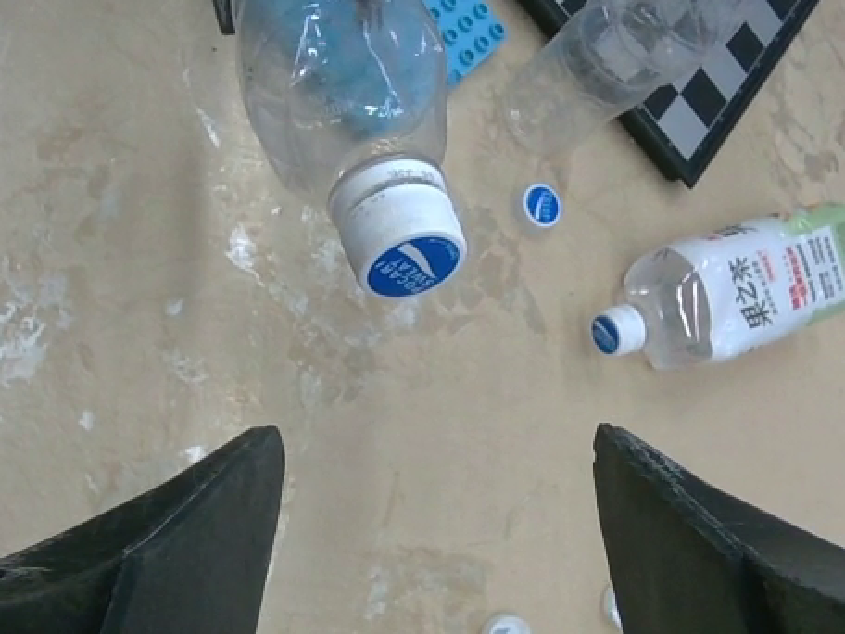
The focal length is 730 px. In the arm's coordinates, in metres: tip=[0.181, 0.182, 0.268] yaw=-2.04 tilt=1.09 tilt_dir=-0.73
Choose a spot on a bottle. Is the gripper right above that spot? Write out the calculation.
Bottle: pixel (716, 297)
Going straight down, the gripper lands at: (220, 459)
Gap right in the image ≈ 0.281 m
Gap up in the image ≈ 0.101 m
Image right, in the arm's axes = (cos(yaw), sin(yaw)) = (cos(-2.04), sin(-2.04)) = (-0.452, -0.892)
Image up, in the arm's axes = (-sin(yaw), cos(yaw)) = (0.892, -0.452)
Move = gap right · image right + gap up · image up = 0.281 · (-0.452, -0.892) + 0.101 · (0.892, -0.452) = (-0.037, -0.296) m
New position = tip + move = (0.181, 0.182) + (-0.037, -0.296) = (0.144, -0.114) m
Length of the move = √((-0.037)² + (-0.296)²) = 0.298 m
Lined up (within 0.02 m)? 0.298 ≥ 0.02, so no
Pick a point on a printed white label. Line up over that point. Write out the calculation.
Printed white label: pixel (769, 278)
Going straight down, the gripper lands at: (220, 459)
Gap right in the image ≈ 0.325 m
Gap up in the image ≈ 0.118 m
Image right, in the arm's axes = (cos(yaw), sin(yaw)) = (cos(-2.04), sin(-2.04)) = (-0.452, -0.892)
Image up, in the arm's axes = (-sin(yaw), cos(yaw)) = (0.892, -0.452)
Move = gap right · image right + gap up · image up = 0.325 · (-0.452, -0.892) + 0.118 · (0.892, -0.452) = (-0.042, -0.343) m
New position = tip + move = (0.181, 0.182) + (-0.042, -0.343) = (0.139, -0.161) m
Length of the move = √((-0.042)² + (-0.343)²) = 0.346 m
Lined up before moving (within 0.02 m)? 0.346 ≥ 0.02, so no
